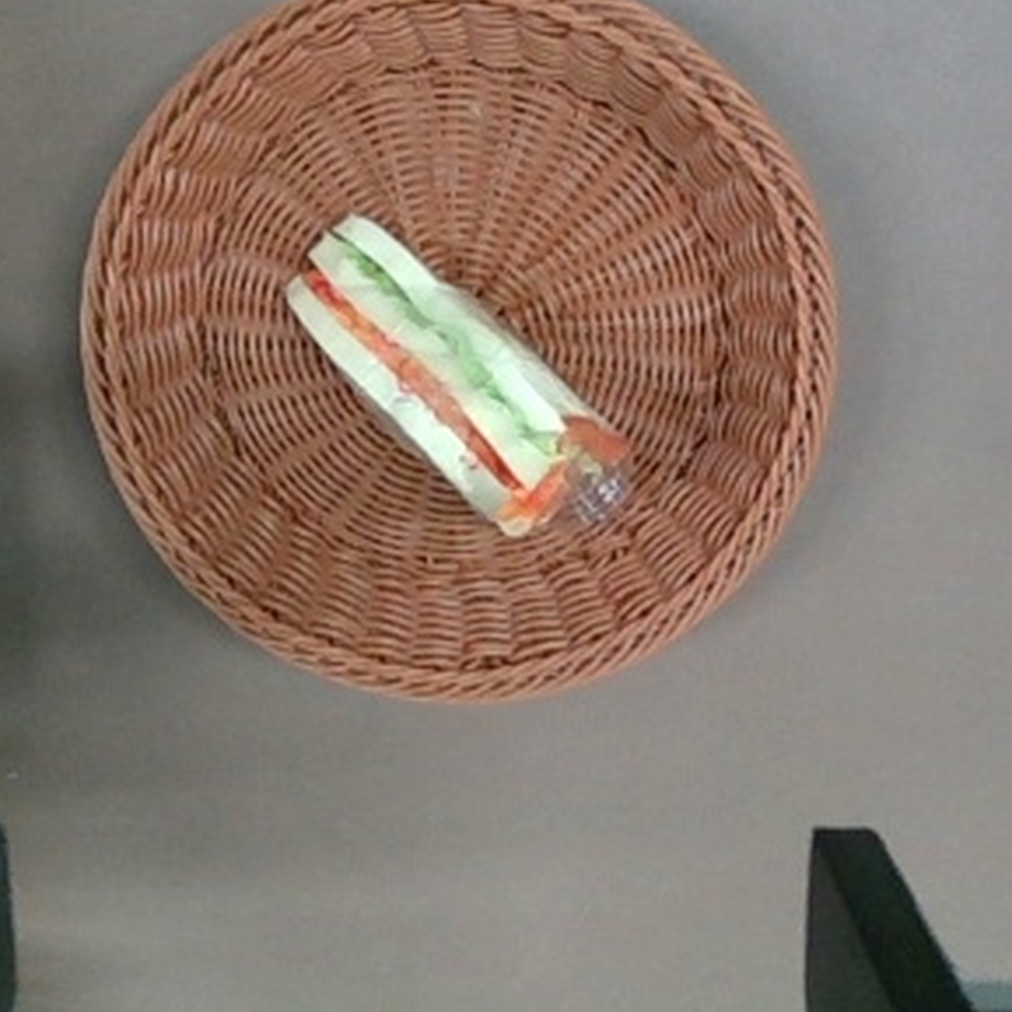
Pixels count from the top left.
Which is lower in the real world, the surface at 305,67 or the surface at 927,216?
The surface at 927,216
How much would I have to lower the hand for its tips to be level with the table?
Roughly 42.7cm
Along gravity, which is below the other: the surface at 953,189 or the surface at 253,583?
The surface at 953,189
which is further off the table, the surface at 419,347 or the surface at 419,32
The surface at 419,347
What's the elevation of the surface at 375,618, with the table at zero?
Roughly 3.3cm
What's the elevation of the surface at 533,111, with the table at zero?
Roughly 1.5cm
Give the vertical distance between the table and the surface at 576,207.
Roughly 1.8cm
